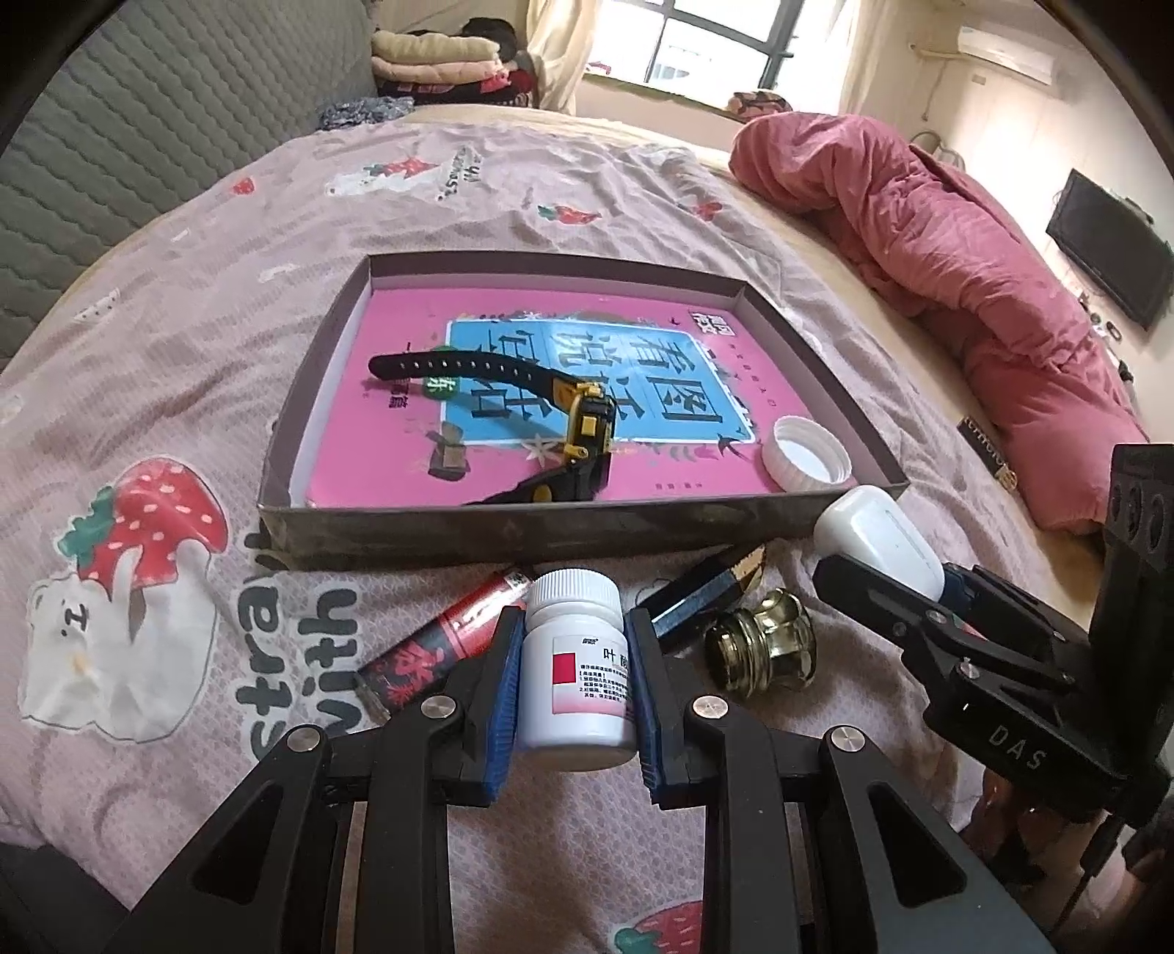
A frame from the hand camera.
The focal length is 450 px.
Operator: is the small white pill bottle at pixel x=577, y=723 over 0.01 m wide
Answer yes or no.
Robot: yes
